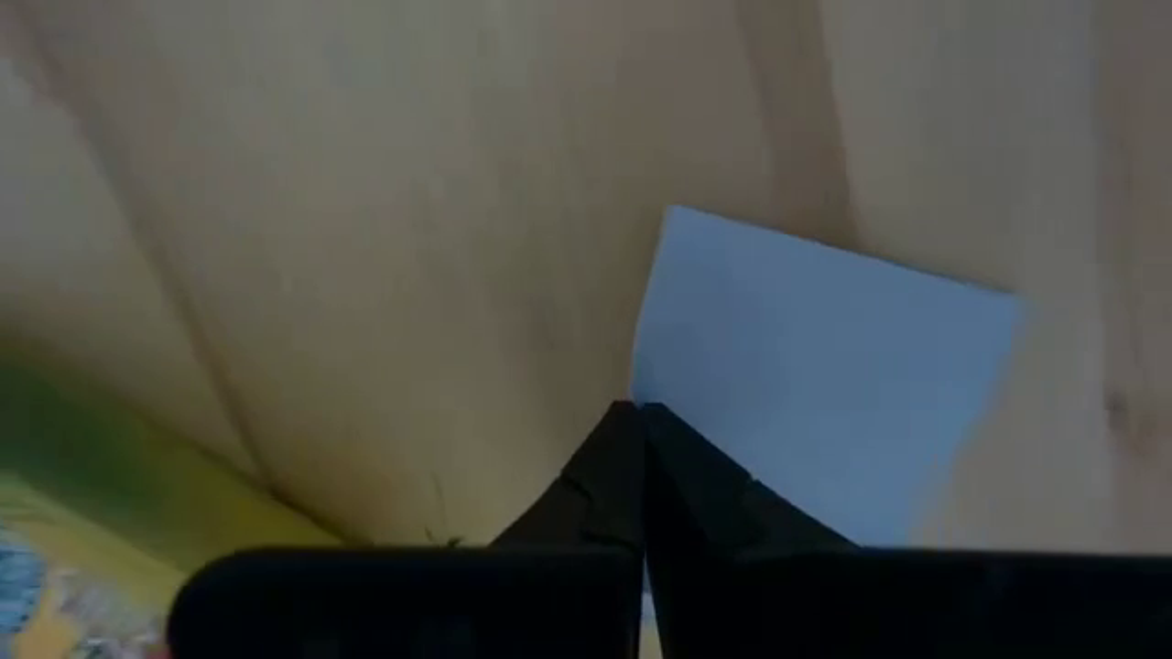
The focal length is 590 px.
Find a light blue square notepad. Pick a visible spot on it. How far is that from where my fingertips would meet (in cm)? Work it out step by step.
Where the fingertips would meet: pixel (644, 438), depth ≈ 11.0 cm
Light blue square notepad: pixel (824, 354), depth ≈ 11.6 cm
Forward = object depth - fingertip depth = 11.6 - 11.0 = 0.6 cm
Right of the fingertips ≈ 3.6 cm
Down from the fingertips ≈ -1.5 cm
Straight-line distance = sqrt(forward^2 + right^2 + down^2) = sqrt(0.6^2 + 3.6^2 + (-1.5)^2) = 3.9 cm
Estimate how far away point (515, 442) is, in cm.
12.5
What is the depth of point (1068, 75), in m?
0.106
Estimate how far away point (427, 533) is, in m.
0.131
